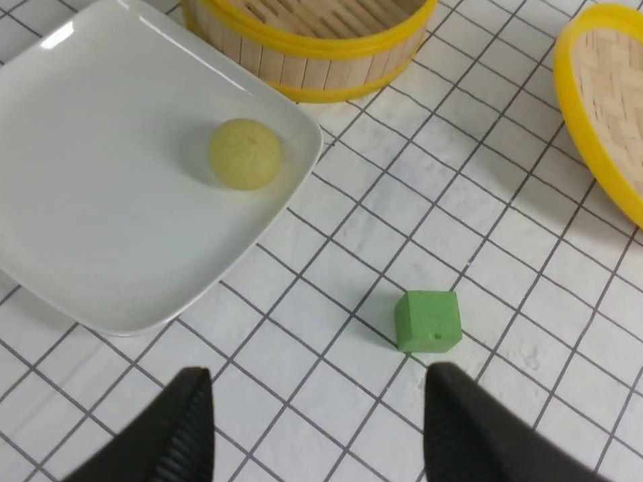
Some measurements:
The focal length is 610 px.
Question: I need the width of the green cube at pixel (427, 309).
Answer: Approximately 1.7 in.

